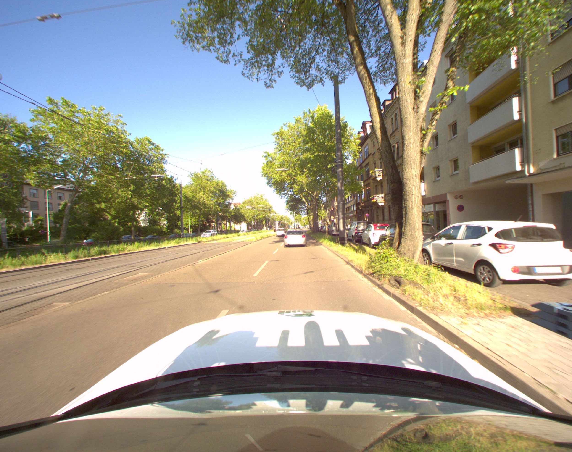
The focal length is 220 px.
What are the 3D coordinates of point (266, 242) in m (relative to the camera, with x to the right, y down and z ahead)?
(-1.98, 1.70, 22.84)

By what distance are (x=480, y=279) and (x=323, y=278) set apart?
376cm

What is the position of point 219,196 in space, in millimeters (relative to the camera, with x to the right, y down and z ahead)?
(-18365, -7976, 61812)

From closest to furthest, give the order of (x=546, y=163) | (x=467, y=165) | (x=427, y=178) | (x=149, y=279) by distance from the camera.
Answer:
(x=149, y=279)
(x=546, y=163)
(x=467, y=165)
(x=427, y=178)

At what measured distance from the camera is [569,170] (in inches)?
345

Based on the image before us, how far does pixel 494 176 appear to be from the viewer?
13.4 metres

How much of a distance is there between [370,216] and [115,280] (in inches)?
1512

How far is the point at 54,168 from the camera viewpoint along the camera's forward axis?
26068 millimetres

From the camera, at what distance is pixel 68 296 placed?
5495 mm

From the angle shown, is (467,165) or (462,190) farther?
(462,190)

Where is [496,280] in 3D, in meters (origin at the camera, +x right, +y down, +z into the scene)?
(4.58, 1.18, 4.68)

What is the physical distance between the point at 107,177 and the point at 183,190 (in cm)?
2376

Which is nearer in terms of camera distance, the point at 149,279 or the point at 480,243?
the point at 480,243

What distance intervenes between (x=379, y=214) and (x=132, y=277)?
33616 millimetres

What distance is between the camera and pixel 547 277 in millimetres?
4947

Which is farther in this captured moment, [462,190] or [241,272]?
[462,190]

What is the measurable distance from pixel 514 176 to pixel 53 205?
10344cm

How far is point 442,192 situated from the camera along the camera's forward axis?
733 inches

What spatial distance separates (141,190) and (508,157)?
39917mm

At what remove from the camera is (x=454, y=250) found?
594cm

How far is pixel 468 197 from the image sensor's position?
1771 cm

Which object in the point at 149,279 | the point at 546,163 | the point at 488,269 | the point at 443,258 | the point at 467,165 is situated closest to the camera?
the point at 488,269

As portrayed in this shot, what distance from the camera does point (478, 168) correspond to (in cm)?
1439
